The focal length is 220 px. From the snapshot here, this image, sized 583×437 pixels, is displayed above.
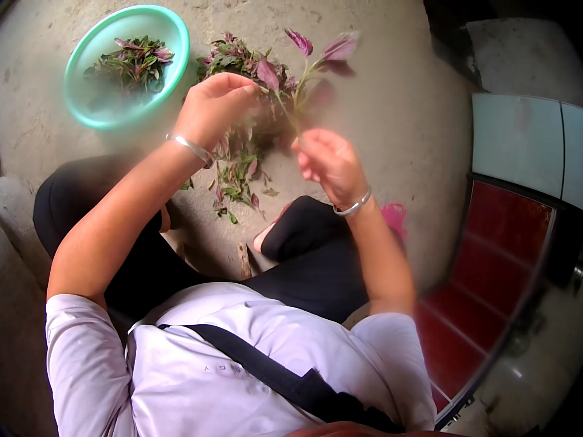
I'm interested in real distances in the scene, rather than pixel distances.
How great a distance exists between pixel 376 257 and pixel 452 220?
1.295m

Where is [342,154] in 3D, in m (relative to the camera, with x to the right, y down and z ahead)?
(0.063, -0.079, 0.263)

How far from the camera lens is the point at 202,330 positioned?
19.2cm

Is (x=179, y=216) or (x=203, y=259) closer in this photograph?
(x=179, y=216)

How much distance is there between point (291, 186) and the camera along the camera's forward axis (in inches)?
28.83

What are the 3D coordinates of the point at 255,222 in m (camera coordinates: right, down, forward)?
(-0.115, 0.013, 0.705)

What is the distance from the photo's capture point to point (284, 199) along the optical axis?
729 millimetres

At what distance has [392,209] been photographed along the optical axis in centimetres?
89.3

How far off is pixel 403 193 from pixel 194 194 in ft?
2.923

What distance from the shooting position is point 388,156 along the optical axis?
2.820ft

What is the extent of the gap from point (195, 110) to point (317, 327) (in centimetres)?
25.5

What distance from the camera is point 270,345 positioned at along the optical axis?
0.194m

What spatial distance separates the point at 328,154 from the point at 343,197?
60 millimetres

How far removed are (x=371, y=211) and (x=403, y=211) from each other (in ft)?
2.590

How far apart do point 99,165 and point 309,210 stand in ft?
2.155

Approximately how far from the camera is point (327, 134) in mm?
271

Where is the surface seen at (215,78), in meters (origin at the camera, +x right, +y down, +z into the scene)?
(-0.080, -0.152, 0.198)

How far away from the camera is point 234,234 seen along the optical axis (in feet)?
2.265

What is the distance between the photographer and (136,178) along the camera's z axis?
0.535 ft
